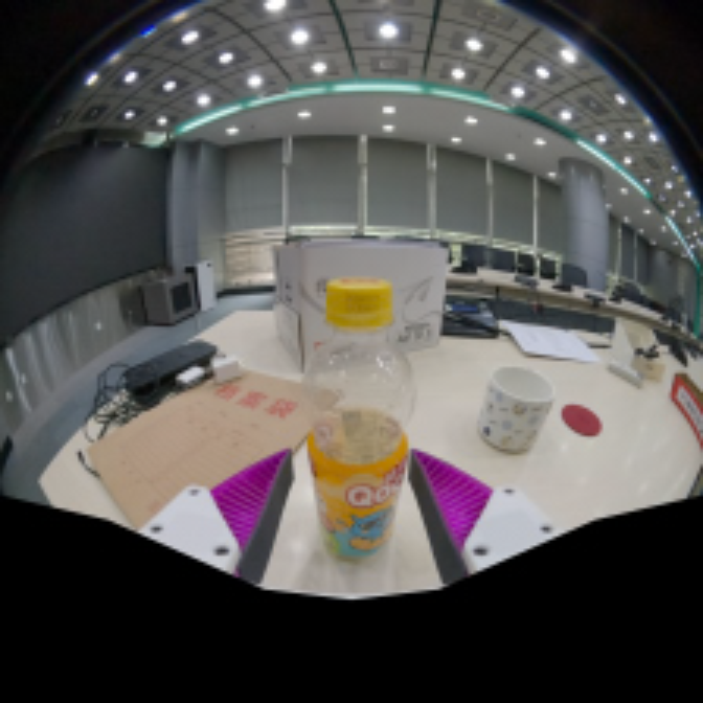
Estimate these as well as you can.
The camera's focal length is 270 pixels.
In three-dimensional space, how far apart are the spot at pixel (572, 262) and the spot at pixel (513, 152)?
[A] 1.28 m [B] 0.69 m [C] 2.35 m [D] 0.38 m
C

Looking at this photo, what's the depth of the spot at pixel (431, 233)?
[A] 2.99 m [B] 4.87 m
B

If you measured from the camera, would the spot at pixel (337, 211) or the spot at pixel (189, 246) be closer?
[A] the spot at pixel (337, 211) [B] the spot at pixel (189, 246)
B

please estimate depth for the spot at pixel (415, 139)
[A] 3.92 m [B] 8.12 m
A

